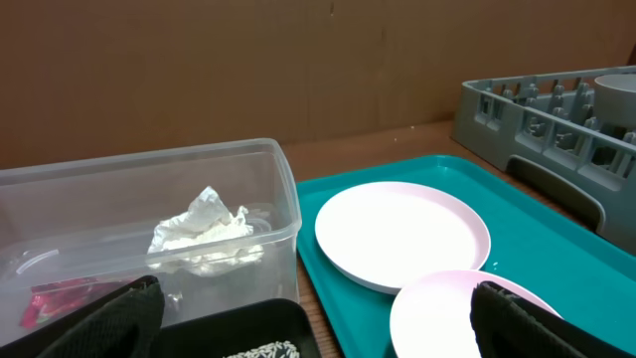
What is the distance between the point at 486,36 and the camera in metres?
0.638

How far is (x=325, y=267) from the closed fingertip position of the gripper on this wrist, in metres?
0.244

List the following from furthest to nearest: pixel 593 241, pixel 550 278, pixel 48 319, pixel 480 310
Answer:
pixel 593 241 > pixel 550 278 > pixel 48 319 > pixel 480 310

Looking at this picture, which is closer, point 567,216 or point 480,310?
point 480,310

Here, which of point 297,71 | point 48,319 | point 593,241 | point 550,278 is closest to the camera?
point 48,319

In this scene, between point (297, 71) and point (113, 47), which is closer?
point (113, 47)

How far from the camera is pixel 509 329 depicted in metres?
0.078

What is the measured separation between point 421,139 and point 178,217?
466 millimetres

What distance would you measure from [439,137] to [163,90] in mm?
499

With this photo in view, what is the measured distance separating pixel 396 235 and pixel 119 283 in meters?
0.268

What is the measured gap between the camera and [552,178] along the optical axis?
1.376 ft

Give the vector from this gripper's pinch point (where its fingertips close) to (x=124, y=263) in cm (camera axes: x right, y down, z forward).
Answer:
(-12.2, 1.8, 10.7)

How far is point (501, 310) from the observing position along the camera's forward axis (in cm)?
8.1

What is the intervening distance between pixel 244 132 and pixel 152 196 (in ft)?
0.816

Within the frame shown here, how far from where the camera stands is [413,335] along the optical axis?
237 millimetres

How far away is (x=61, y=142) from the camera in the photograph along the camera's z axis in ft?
1.671

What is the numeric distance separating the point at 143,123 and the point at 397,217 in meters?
0.432

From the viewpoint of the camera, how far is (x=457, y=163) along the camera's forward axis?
498 mm

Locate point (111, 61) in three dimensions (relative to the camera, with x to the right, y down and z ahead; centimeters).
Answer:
(-31.0, -17.8, 47.8)

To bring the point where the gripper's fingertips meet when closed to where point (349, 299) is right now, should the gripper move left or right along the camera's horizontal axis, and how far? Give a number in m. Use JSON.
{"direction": "right", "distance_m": 0.029}

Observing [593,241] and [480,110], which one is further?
[480,110]

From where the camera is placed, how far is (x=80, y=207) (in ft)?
1.163

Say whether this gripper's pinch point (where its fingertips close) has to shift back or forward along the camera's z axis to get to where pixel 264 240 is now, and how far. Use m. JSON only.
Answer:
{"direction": "forward", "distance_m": 0.127}

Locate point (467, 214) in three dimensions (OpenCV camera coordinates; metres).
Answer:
(0.172, 0.039, 0.373)

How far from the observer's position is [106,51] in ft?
1.543

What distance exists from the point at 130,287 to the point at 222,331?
182 mm

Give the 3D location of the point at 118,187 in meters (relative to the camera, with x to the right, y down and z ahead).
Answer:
(-0.222, 0.008, 0.355)
